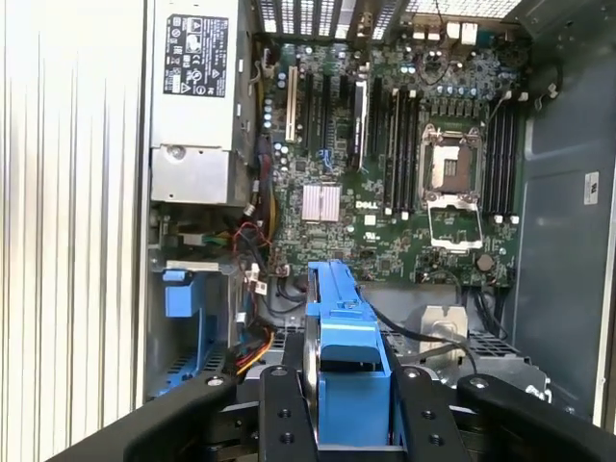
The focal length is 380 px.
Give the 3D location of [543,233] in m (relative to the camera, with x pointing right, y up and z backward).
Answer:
(0.262, 0.003, -0.422)

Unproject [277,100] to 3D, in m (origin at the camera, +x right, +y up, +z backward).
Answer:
(-0.036, 0.158, -0.444)

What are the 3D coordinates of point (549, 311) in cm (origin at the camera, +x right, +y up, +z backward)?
(25.6, -8.0, -40.1)

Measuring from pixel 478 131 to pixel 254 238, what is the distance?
0.975ft

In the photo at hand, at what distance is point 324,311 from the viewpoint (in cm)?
13.5

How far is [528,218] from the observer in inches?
17.68

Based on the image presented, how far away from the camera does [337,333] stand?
0.115m

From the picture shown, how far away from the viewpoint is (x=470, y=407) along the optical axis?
10.8 centimetres

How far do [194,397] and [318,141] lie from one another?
1.268ft

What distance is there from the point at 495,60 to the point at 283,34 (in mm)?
254

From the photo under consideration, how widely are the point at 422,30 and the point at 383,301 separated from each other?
32.2 centimetres

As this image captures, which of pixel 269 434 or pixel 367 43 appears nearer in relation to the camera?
pixel 269 434

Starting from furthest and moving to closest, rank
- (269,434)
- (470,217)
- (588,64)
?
(470,217)
(588,64)
(269,434)

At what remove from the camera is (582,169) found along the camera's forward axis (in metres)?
0.367

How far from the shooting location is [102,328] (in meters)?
0.480

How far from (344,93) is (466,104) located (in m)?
0.147

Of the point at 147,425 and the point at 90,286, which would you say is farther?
the point at 90,286

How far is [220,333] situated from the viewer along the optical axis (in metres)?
0.394

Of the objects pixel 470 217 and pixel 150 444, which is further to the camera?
pixel 470 217

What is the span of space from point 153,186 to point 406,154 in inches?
11.32

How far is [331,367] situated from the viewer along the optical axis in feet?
0.375

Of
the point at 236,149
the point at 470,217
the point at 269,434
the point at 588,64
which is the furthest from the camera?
the point at 470,217

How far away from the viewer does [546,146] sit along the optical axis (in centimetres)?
42.8
